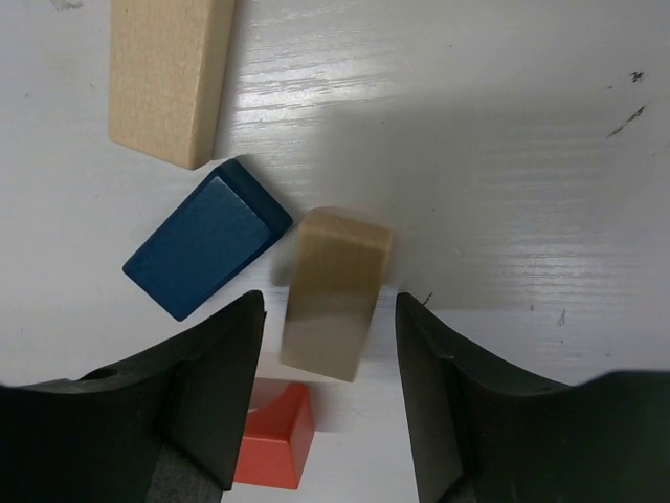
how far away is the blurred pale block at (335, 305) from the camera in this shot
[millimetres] 136
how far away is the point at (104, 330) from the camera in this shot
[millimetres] 185
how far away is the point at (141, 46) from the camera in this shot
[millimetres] 114
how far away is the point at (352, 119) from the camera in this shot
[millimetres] 126
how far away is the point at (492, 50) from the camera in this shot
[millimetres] 111
